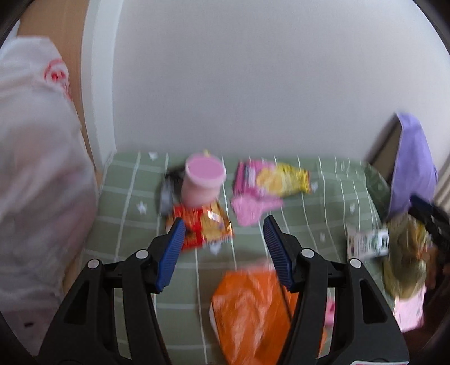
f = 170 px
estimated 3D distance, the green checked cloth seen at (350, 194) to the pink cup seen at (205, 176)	306 millimeters.
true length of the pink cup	62 millimeters.
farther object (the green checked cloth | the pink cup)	The green checked cloth.
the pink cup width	44 millimeters.
